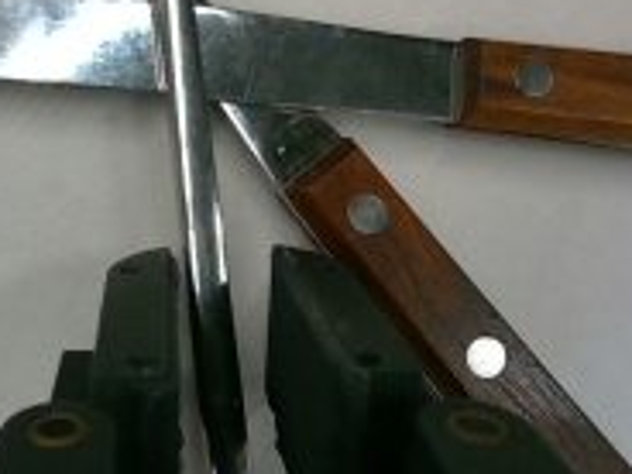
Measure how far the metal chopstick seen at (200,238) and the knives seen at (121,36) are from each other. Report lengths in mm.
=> Roughly 37 millimetres
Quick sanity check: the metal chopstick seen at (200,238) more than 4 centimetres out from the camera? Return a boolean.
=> True
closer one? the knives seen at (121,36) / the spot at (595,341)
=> The knives seen at (121,36)
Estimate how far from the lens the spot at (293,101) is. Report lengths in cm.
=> Roughly 11 centimetres
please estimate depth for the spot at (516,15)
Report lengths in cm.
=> Roughly 13 centimetres
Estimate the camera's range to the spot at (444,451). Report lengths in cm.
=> Roughly 7 centimetres
